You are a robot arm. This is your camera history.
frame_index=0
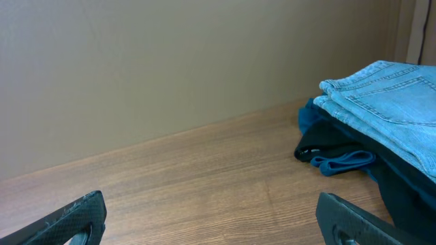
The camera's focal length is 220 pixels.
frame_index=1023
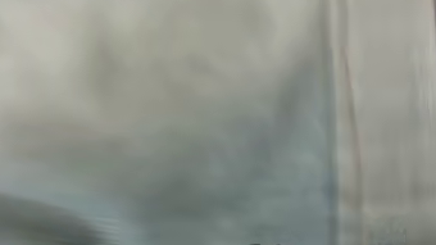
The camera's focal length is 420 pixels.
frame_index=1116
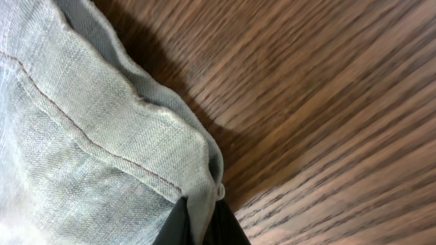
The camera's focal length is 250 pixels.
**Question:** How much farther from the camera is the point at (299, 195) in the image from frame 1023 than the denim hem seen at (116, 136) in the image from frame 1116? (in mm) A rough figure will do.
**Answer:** 45 mm

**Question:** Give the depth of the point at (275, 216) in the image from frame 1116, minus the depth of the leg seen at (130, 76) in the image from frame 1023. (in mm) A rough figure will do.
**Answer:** -71 mm

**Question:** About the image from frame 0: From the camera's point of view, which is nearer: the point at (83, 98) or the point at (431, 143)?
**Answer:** the point at (431, 143)

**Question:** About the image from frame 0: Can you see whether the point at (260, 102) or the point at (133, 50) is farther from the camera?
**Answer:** the point at (260, 102)

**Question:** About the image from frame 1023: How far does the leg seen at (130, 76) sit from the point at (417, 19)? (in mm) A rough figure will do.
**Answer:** roughly 105 mm

